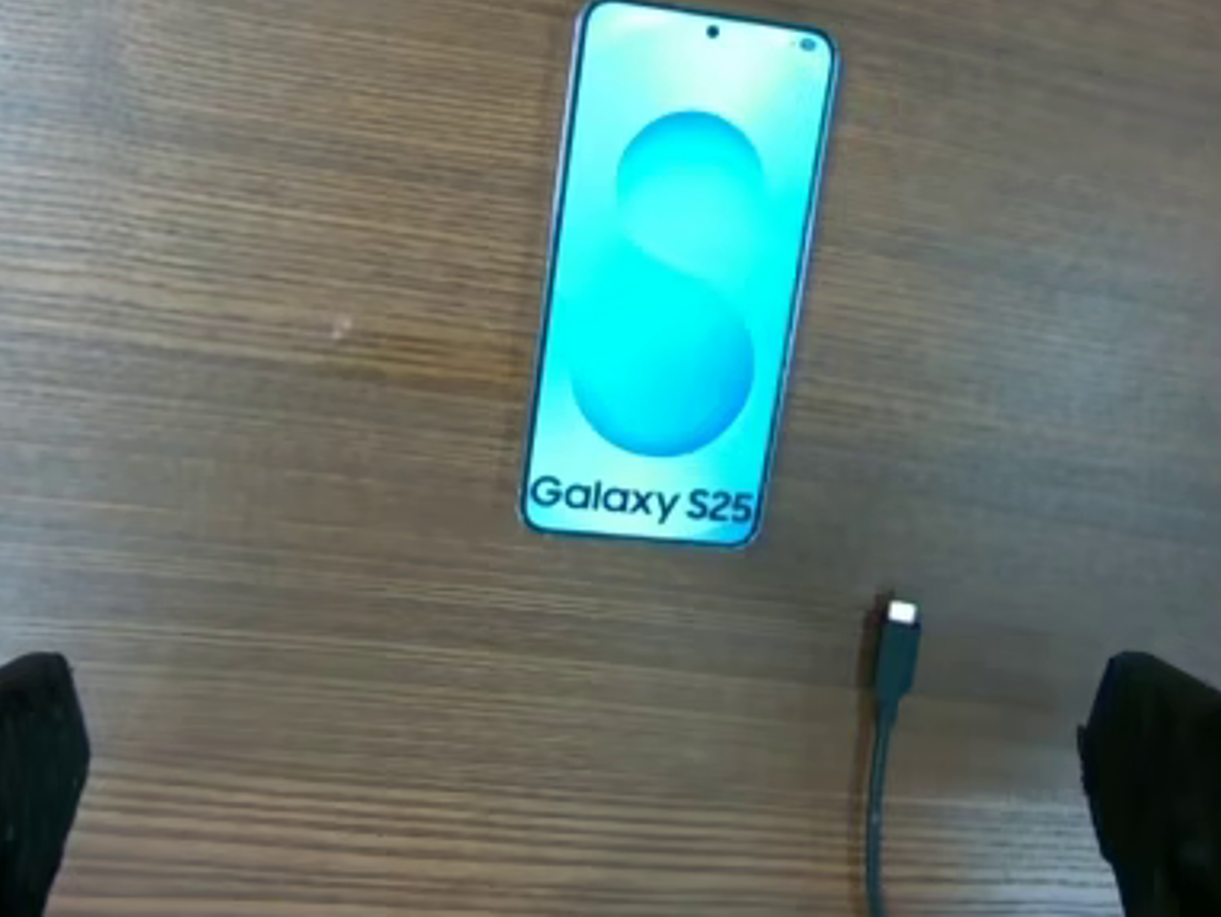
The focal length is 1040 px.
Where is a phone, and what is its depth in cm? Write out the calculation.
Position in the image: (701, 84)
Endpoints: (637, 535), (712, 13)
Size in pixels = √((712 - 637)² + (535 - 13)²) = 527 px
Actual size ≈ 14.4 cm
Distance = focal length · actual size / size in pixels = 1040 · 14.4 / 527 = 28.4 cm
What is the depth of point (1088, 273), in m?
0.309
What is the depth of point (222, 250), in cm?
27.1
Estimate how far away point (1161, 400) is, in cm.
32.1
